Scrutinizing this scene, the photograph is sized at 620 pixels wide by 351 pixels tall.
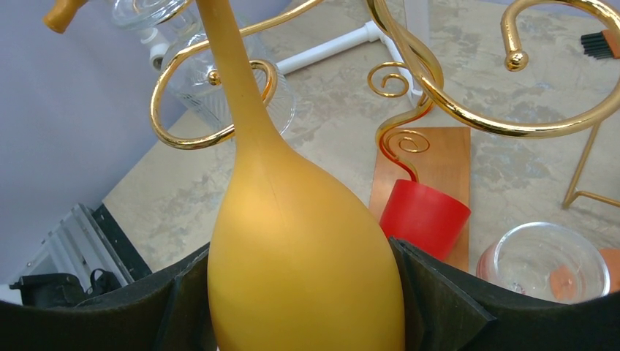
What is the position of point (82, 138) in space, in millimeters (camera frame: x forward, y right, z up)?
(587, -436, 77)

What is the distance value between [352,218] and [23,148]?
67.2 centimetres

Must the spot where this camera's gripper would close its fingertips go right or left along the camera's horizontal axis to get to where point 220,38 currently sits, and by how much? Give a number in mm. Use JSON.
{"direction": "left", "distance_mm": 22}

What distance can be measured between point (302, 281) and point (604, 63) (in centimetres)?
54.8

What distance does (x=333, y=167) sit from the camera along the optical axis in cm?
48.6

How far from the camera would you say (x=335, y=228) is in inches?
3.61

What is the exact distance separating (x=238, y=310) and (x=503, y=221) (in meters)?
0.377

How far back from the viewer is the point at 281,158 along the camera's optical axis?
91mm

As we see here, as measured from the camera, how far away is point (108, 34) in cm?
54.1

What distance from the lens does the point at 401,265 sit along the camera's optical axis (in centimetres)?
12.0

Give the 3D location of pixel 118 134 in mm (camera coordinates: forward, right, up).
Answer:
(627, -393, 89)

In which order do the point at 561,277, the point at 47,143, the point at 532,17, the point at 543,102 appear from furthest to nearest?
the point at 47,143 → the point at 532,17 → the point at 543,102 → the point at 561,277

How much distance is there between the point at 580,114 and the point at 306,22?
518mm

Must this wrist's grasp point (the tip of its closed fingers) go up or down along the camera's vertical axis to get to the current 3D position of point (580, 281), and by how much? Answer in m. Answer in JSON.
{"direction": "down", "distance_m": 0.036}

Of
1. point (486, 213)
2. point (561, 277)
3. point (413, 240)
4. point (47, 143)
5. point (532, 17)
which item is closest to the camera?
point (561, 277)

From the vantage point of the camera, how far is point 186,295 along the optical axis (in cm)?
8.9

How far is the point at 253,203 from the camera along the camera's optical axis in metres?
0.087

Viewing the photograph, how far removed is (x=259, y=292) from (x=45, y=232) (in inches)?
29.53

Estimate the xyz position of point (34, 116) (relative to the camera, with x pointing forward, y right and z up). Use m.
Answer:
(0.524, -0.470, 0.105)

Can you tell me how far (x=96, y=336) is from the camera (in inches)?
2.08

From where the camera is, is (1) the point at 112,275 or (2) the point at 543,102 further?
(1) the point at 112,275

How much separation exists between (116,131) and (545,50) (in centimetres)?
75.3

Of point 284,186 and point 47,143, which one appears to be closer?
point 284,186

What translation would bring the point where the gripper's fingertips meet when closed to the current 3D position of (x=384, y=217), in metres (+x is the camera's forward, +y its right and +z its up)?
(0.198, 0.076, -0.015)

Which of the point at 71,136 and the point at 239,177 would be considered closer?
the point at 239,177

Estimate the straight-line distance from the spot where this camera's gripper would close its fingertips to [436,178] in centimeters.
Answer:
30.0

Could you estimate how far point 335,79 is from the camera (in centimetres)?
57.1
